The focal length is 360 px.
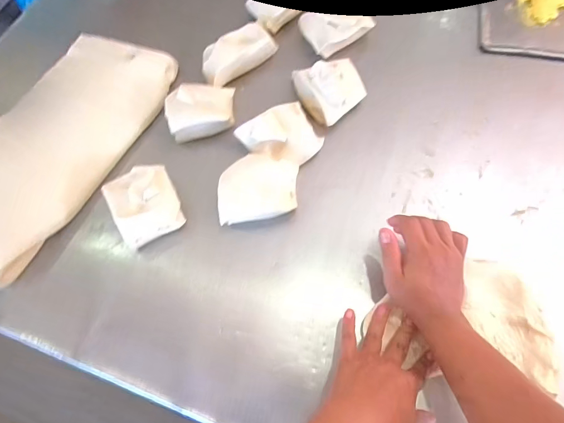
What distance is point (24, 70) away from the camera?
2.370ft

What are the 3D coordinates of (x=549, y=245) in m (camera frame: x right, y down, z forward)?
(0.360, 0.045, 0.487)

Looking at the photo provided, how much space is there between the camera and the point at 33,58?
0.738 meters

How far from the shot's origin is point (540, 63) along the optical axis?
62.9 centimetres

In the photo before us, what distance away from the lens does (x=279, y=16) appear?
26.65 inches

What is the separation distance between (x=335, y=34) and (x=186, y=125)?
0.308 meters

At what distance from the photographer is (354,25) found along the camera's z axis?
0.633 metres

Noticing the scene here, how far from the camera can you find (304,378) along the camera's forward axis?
0.432 m

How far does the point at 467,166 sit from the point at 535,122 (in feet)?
0.474

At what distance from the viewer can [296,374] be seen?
1.425ft

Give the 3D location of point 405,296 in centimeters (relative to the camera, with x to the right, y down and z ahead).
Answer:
(13.9, 9.6, 40.9)

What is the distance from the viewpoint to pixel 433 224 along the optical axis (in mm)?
439

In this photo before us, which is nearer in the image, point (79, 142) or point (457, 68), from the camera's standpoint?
point (79, 142)

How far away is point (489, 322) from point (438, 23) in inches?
21.41

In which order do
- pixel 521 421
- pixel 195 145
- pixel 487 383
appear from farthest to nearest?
pixel 195 145 → pixel 487 383 → pixel 521 421

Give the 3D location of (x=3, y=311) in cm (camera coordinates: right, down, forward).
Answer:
(-37.2, 13.4, 48.3)

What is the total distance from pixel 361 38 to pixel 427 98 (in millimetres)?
175

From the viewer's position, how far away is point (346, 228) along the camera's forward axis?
50.8cm

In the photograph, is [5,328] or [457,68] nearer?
[5,328]

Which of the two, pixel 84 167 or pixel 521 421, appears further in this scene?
pixel 84 167

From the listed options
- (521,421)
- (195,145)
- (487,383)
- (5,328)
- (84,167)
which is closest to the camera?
(521,421)

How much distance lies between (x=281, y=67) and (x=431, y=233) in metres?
0.424

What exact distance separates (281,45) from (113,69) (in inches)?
11.83
